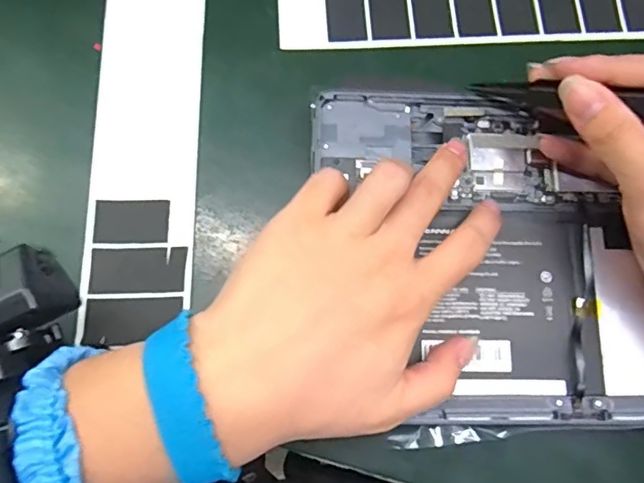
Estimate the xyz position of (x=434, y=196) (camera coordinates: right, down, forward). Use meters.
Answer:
(0.051, -0.020, 0.239)

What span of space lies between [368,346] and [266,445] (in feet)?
0.177

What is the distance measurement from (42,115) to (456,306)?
25.3 cm

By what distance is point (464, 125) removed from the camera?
0.282 meters

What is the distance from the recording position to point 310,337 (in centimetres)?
20.5

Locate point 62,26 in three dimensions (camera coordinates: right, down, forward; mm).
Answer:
(-155, -128, 320)

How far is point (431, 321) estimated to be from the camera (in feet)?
0.853

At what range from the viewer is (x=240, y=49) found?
12.44 inches

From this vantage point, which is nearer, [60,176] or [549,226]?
[549,226]

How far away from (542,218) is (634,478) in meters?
0.136

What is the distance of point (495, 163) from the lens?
0.277 metres

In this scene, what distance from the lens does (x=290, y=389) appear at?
0.204 meters

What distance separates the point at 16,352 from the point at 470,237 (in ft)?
0.621

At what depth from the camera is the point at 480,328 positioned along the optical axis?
25.9 centimetres

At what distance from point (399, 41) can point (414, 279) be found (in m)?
0.167

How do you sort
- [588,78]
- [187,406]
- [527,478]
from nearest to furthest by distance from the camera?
[187,406]
[588,78]
[527,478]

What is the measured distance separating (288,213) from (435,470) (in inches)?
5.83

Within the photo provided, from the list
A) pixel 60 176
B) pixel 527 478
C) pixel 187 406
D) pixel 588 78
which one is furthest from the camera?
pixel 60 176

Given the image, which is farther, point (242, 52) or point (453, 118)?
point (242, 52)

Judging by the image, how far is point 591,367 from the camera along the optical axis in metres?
0.254

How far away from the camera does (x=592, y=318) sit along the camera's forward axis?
0.260 metres

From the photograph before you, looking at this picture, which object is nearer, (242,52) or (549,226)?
(549,226)

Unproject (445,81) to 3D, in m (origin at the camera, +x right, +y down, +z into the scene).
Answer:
(0.072, -0.093, 0.306)
